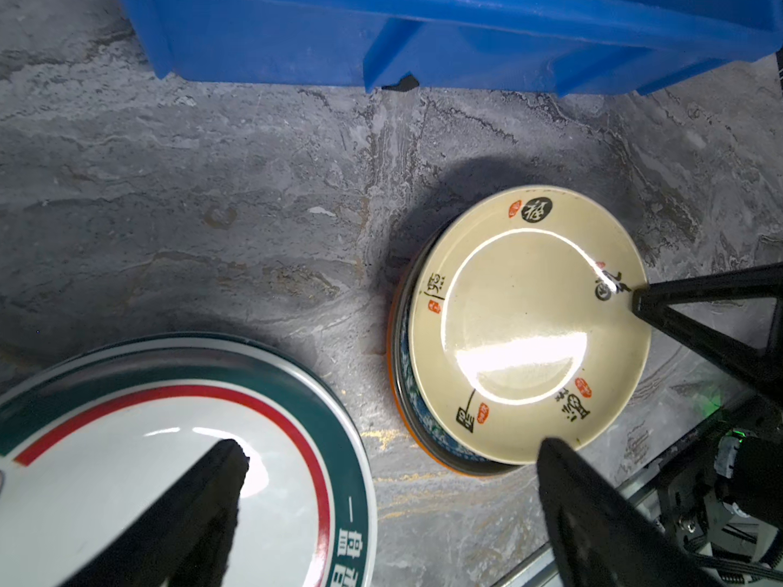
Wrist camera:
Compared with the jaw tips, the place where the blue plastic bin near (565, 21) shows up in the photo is higher.
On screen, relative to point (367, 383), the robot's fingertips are lower.
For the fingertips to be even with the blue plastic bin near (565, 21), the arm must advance 0.111 metres.
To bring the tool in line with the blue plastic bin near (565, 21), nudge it right.
